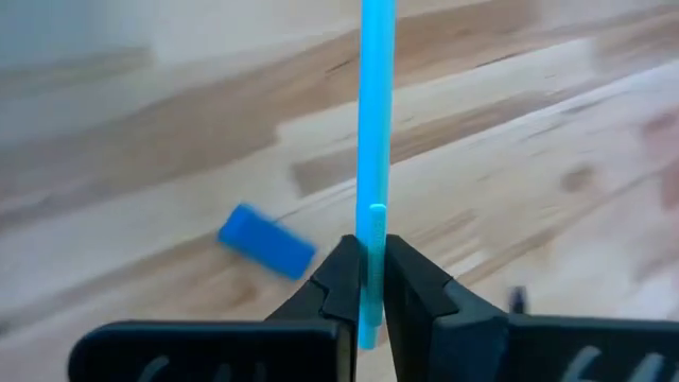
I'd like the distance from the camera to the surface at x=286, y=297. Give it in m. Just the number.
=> 0.198
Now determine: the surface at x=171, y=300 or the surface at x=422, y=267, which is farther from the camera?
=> surface at x=171, y=300
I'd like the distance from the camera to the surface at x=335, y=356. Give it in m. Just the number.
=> 0.036
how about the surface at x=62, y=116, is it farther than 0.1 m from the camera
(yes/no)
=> yes
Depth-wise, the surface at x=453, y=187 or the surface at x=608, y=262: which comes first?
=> surface at x=453, y=187
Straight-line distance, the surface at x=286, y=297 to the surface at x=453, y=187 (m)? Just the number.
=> 0.134
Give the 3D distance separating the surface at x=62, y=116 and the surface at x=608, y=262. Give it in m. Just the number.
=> 0.400
